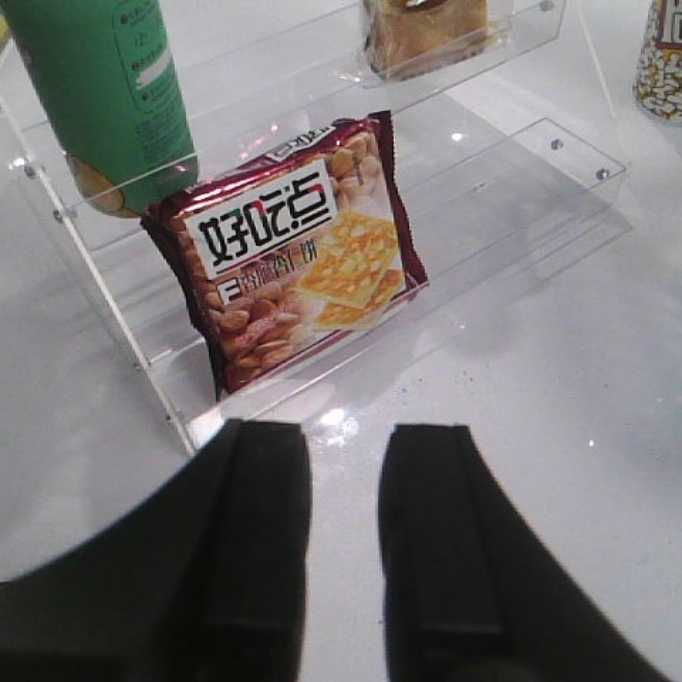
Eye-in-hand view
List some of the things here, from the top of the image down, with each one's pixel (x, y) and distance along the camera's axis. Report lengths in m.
1. brown food package: [405, 39]; 0.410 m
2. green can: [103, 73]; 0.308 m
3. red snack package: [300, 247]; 0.372 m

